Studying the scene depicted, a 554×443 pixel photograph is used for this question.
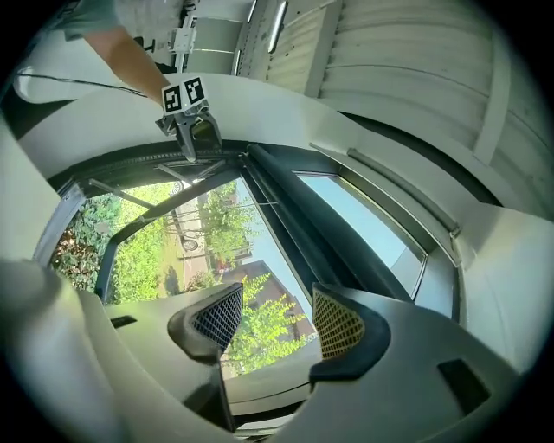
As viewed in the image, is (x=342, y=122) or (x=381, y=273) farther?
(x=342, y=122)

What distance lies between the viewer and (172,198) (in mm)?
470

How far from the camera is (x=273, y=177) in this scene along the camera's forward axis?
32.8cm

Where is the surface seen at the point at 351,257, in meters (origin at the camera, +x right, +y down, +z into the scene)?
(0.110, 0.055, 0.169)

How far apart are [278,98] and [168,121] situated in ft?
1.326

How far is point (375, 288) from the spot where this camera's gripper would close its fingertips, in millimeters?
147

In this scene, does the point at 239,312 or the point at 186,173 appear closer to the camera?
the point at 239,312

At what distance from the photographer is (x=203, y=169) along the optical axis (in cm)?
46.0

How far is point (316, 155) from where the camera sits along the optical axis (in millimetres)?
675

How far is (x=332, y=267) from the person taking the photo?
0.596 feet

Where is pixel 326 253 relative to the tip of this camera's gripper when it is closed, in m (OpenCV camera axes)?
(0.089, 0.000, 0.090)

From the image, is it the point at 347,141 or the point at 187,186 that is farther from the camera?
the point at 347,141

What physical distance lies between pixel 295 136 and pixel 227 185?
0.386 meters

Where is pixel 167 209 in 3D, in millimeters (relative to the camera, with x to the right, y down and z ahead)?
(-450, -40, 460)

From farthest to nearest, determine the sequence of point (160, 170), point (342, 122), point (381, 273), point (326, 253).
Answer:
point (342, 122) > point (160, 170) > point (326, 253) > point (381, 273)

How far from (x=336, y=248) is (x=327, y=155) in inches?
19.34

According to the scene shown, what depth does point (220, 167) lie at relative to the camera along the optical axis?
18.97 inches

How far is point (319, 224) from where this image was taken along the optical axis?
214 millimetres

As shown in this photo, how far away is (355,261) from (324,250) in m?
0.051

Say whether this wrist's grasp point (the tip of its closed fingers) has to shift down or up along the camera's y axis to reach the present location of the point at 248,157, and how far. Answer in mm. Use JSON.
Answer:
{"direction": "up", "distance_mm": 282}

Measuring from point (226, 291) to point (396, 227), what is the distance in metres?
0.847

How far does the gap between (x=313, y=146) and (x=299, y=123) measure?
0.430 ft

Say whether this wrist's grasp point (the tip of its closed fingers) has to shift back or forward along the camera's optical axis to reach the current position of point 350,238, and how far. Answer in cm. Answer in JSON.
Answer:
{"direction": "forward", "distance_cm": 7.8}

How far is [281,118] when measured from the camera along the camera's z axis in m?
0.468

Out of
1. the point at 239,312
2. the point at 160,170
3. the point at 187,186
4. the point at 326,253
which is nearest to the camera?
the point at 239,312

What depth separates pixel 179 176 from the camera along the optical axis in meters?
0.439

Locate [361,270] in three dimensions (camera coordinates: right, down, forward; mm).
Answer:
(119, 70, 155)
